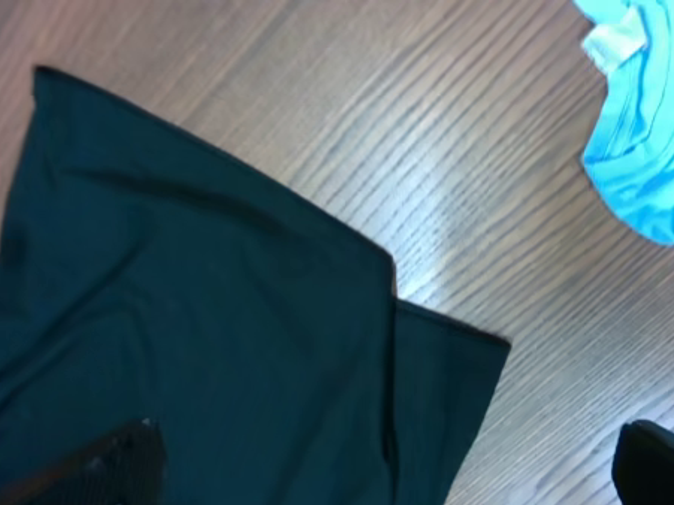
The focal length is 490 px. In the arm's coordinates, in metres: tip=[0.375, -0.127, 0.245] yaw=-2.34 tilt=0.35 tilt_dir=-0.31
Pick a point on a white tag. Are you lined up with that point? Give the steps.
White tag: at (613, 42)
Going straight down, the gripper lands at: (447, 276)
Offset right in the image ≈ 0.100 m
Offset up in the image ≈ 0.150 m
Image right, in the arm's axes = (cos(yaw), sin(yaw)) = (cos(-2.34), sin(-2.34)) = (-0.696, -0.718)
Image up, in the arm's axes = (-sin(yaw), cos(yaw)) = (0.718, -0.696)
Move = offset right * image right + offset up * image up = 0.100 * (-0.696, -0.718) + 0.150 * (0.718, -0.696) = (0.038, -0.176) m
Target = tip + move = (0.375, -0.127) + (0.038, -0.176) = (0.413, -0.303) m
Length of the move = sqrt(0.038^2 + (-0.176)^2) = 0.180 m
Lined up (within 0.02 m)? 0.180 >= 0.02, so no
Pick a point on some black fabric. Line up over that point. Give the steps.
Black fabric: at (181, 304)
Going straight down, the gripper lands at: (447, 276)
Offset right in the image ≈ -0.206 m
Offset up in the image ≈ -0.028 m
Image right, in the arm's axes = (cos(yaw), sin(yaw)) = (cos(-2.34), sin(-2.34)) = (-0.696, -0.718)
Image up, in the arm's axes = (-sin(yaw), cos(yaw)) = (0.718, -0.696)
Move = offset right * image right + offset up * image up = -0.206 * (-0.696, -0.718) + (-0.028) * (0.718, -0.696) = (0.123, 0.167) m
Target = tip + move = (0.375, -0.127) + (0.123, 0.167) = (0.498, 0.040) m
Length of the move = sqrt(0.123^2 + 0.167^2) = 0.207 m
Already lined up (within 0.02 m)? 0.207 >= 0.02, so no
